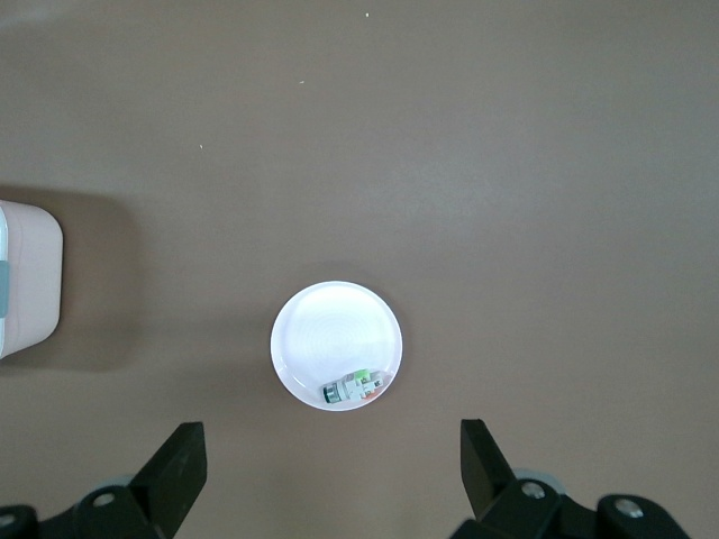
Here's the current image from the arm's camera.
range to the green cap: 0.602 m
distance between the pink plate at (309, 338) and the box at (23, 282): 0.366 m
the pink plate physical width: 0.184 m
